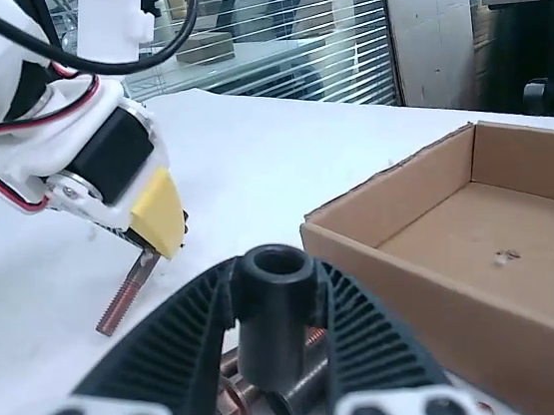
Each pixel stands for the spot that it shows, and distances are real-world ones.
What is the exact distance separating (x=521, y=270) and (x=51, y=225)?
1.076ft

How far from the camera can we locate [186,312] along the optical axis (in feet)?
0.335

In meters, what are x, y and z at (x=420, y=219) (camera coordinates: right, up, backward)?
(0.088, -0.008, -0.274)

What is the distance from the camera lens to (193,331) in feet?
0.321

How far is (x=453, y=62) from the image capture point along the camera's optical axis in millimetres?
1262

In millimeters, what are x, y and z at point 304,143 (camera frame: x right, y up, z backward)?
(28, 65, -456)

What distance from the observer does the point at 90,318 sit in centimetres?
24.5

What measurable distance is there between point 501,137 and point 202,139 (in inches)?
12.89

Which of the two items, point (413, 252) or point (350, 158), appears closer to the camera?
point (413, 252)

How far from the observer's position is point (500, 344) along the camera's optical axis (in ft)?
0.486

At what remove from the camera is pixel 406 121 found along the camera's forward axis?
18.54 inches

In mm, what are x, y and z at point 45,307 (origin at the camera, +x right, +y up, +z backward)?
(-131, -57, -259)

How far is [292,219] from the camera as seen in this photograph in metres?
0.317

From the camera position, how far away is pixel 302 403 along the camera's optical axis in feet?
0.539

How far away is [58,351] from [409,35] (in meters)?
1.117

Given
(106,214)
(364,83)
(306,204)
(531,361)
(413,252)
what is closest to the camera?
(531,361)

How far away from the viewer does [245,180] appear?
1.284 ft

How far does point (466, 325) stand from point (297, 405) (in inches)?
2.60

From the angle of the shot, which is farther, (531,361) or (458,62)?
(458,62)

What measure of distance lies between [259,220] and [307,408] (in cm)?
17.0

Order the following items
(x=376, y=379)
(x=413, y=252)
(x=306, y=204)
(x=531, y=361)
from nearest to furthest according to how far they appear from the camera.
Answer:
(x=376, y=379), (x=531, y=361), (x=413, y=252), (x=306, y=204)

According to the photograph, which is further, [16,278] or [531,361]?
[16,278]

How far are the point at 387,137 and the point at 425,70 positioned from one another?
2.824 ft
